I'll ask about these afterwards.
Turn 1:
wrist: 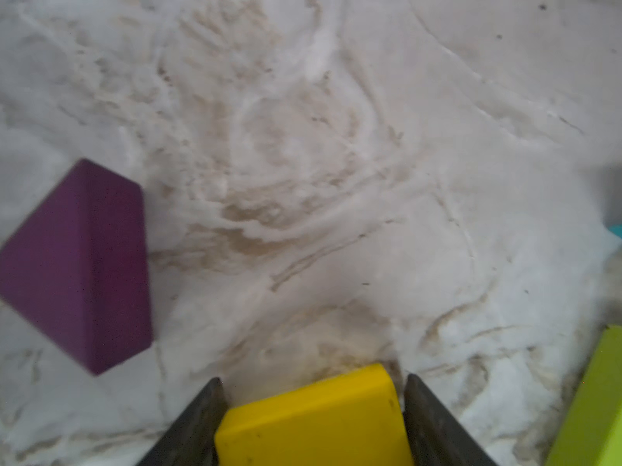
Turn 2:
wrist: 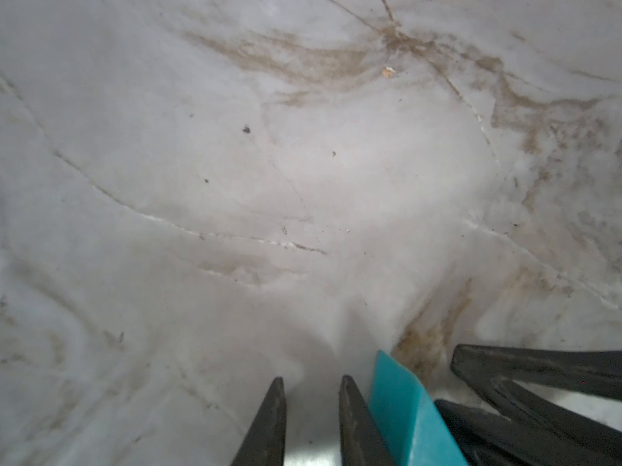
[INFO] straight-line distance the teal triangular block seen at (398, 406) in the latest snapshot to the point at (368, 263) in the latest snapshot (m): 0.046
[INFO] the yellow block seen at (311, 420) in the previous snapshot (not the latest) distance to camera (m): 0.077
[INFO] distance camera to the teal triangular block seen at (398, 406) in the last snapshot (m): 0.080
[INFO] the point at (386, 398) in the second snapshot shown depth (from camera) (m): 0.087
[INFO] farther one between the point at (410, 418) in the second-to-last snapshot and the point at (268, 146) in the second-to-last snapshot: point at (268, 146) in the second-to-last snapshot
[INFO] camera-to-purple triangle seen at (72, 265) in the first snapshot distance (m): 0.069
